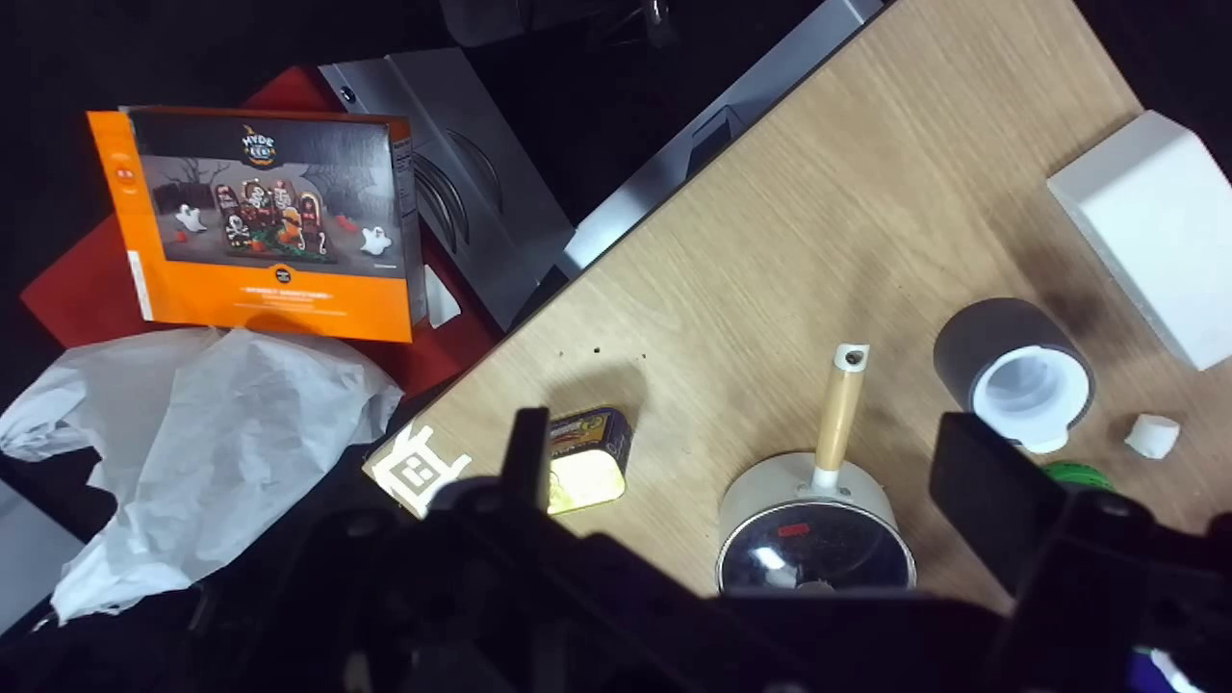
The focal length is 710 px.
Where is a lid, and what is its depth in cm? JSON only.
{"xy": [814, 545], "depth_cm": 59.8}
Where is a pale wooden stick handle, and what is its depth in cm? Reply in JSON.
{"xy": [844, 383], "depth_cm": 53.4}
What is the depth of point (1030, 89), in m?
0.519
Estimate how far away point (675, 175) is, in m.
1.291
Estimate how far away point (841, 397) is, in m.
0.542
